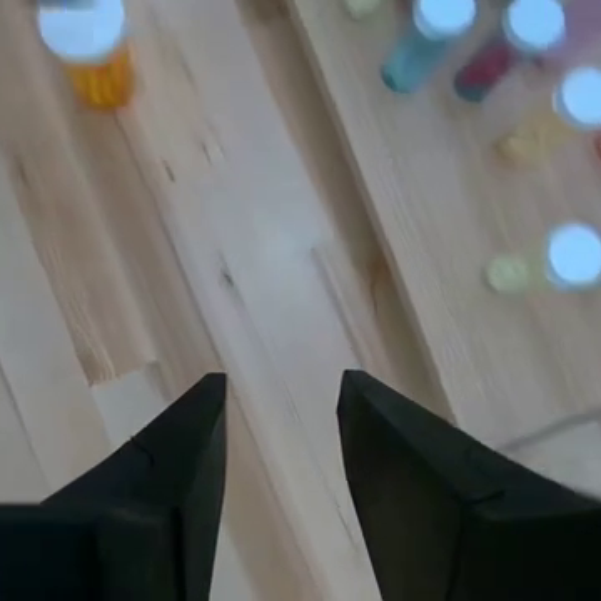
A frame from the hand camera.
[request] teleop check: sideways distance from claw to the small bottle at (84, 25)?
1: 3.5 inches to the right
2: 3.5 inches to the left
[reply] 2
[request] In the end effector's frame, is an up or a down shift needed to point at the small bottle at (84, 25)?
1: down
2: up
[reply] 2
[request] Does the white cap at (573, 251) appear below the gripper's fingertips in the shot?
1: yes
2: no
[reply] 2
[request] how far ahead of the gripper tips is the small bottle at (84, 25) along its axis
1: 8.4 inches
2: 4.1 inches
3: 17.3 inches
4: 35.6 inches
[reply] 1
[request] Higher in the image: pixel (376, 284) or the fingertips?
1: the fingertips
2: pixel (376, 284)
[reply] 2
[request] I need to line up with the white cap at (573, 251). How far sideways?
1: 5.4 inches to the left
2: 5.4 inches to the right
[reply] 2
